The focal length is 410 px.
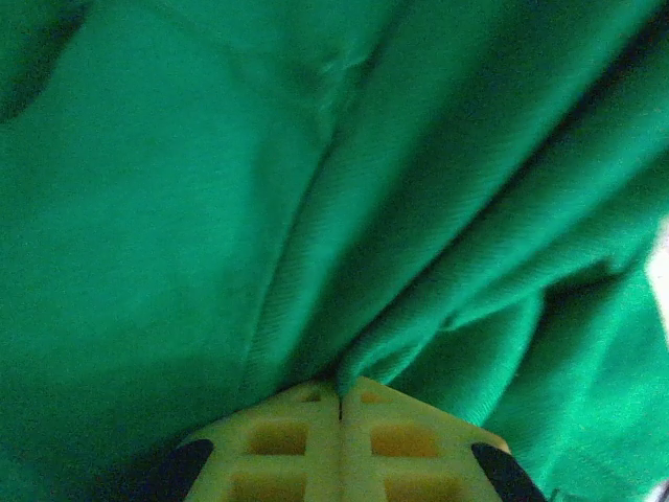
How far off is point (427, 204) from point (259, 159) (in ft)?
0.103

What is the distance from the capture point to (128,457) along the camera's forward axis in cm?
6.8

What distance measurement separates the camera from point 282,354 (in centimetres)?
7.6

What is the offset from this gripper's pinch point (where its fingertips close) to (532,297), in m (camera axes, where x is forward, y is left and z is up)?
(0.003, -0.046, 0.023)

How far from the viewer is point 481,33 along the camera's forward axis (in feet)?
0.238

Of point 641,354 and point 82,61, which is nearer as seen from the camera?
point 82,61

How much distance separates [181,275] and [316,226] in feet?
0.080

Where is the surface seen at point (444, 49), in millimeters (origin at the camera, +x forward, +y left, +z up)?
(73, -20, 36)

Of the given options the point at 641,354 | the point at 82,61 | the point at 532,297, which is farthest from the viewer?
the point at 641,354

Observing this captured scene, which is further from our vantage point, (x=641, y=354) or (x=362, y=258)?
(x=641, y=354)

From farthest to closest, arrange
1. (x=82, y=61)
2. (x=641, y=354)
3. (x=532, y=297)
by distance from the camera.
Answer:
(x=641, y=354)
(x=532, y=297)
(x=82, y=61)

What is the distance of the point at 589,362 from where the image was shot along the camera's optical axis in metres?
0.105

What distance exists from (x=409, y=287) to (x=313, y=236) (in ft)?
0.071

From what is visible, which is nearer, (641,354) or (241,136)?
(241,136)

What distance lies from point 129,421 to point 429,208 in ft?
0.207

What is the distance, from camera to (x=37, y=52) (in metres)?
0.064

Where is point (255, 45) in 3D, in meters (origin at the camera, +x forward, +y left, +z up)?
(0.071, 0.014, 0.036)

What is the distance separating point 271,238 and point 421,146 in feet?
0.108

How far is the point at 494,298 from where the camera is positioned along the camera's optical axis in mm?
86

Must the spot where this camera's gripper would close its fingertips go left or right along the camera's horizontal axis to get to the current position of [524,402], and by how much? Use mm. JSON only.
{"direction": "right", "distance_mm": 48}

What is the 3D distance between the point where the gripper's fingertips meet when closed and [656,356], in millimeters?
128

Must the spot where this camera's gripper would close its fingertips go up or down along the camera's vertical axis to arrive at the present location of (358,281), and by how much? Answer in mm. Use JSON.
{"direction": "up", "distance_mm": 28}

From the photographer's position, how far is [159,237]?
6.5 centimetres

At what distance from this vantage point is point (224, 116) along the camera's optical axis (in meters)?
0.069

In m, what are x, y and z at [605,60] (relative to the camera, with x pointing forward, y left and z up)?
(0.071, -0.048, 0.034)

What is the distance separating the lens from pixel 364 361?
0.079 metres

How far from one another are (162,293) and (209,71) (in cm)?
3.8
